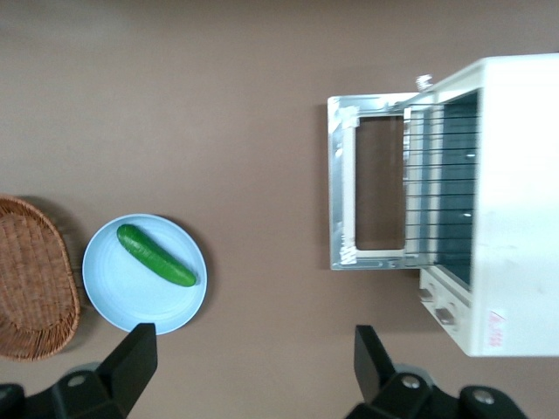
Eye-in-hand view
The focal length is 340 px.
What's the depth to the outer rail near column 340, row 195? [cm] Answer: about 57.3 centimeters
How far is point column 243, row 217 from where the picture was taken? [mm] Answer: about 606 millimeters
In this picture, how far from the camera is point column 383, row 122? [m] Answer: about 0.581 meters
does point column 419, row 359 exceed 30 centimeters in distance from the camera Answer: yes
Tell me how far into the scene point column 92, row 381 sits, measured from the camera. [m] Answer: about 0.094 meters
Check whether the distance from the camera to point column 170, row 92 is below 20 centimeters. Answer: no
